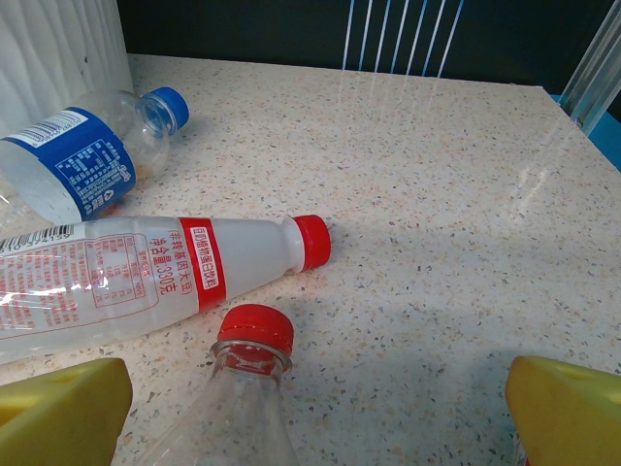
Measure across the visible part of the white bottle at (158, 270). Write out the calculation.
Physical size: about 5.0 cm
Edges: (147, 216), (170, 324)
Size in pixels = sqrt((170 - 147)^2 + (324 - 216)^2) = 110 px
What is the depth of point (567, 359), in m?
0.195
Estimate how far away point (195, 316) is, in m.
0.195
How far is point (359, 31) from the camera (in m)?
0.401
